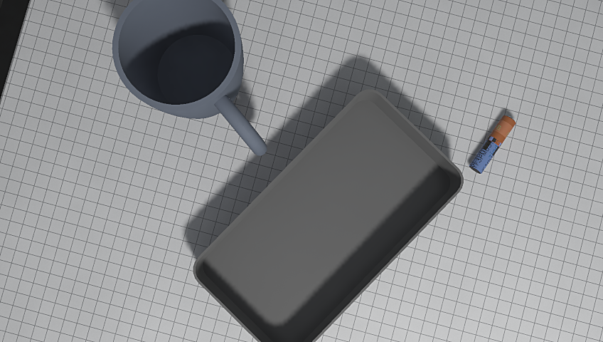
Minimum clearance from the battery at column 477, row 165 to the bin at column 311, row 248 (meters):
0.014
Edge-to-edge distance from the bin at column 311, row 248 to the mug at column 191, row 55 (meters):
0.017
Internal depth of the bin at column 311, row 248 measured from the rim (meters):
0.036
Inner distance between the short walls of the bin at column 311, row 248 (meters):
0.171
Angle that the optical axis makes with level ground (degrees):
87
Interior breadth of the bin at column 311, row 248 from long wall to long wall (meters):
0.090
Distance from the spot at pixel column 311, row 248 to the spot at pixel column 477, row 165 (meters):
0.130
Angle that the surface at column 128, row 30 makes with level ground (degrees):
88
